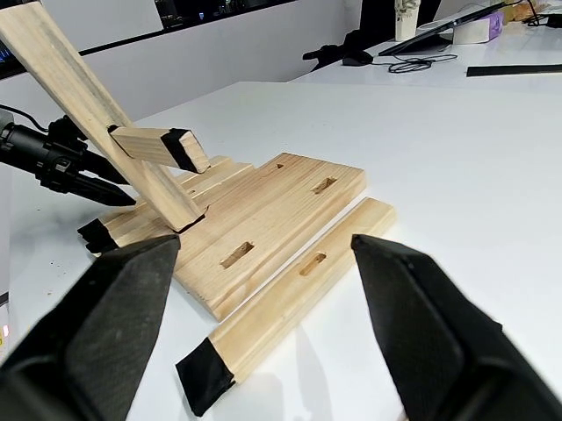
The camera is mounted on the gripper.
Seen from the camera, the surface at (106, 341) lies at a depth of 6.1 centimetres.
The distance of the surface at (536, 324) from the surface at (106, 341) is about 23.0 centimetres.
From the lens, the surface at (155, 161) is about 20.1 centimetres away.
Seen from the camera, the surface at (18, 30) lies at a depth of 17.4 centimetres.
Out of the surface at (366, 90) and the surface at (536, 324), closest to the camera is the surface at (536, 324).
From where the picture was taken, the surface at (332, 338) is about 18.7 centimetres away.
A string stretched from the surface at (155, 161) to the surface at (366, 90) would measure 54.6 centimetres.
